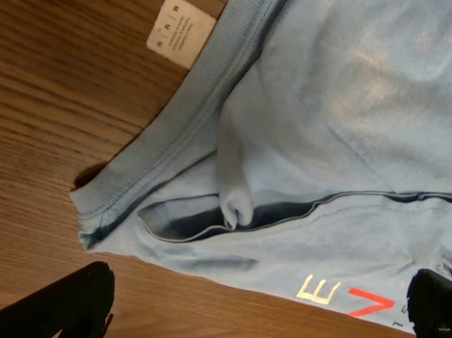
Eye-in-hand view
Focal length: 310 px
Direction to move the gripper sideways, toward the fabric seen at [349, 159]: right.
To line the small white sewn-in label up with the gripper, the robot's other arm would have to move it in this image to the right.
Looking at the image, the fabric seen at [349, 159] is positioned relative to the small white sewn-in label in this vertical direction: down.
